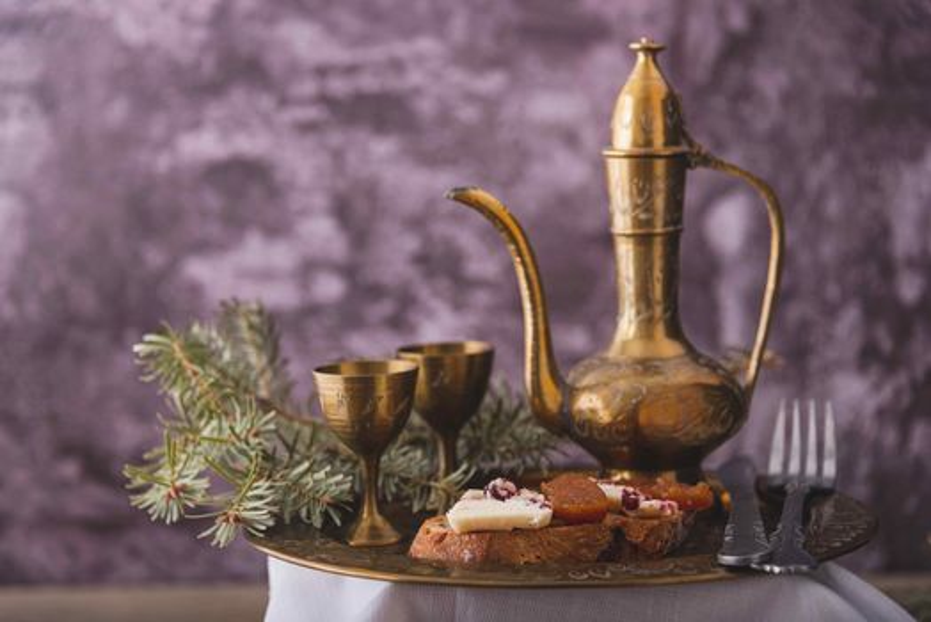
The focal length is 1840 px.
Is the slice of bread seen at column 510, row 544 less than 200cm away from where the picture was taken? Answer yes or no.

Yes

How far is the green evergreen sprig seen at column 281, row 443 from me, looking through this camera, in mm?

1131mm

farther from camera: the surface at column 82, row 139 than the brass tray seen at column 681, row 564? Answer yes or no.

Yes

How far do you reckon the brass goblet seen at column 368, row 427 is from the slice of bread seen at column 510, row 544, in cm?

11cm

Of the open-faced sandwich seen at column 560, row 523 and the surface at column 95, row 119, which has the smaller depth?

The open-faced sandwich seen at column 560, row 523

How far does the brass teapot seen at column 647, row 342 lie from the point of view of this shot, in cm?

105cm

